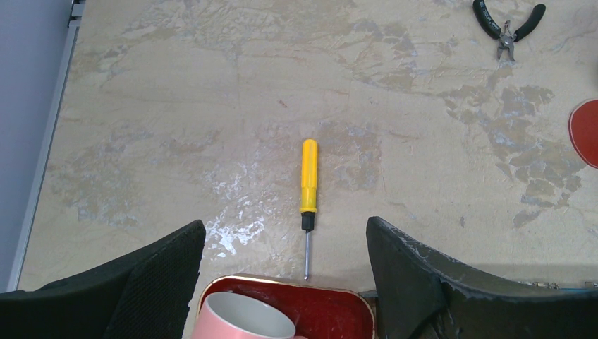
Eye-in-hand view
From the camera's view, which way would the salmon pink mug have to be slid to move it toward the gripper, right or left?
right
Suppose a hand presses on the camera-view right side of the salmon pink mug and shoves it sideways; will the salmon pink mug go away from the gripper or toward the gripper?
away from the gripper
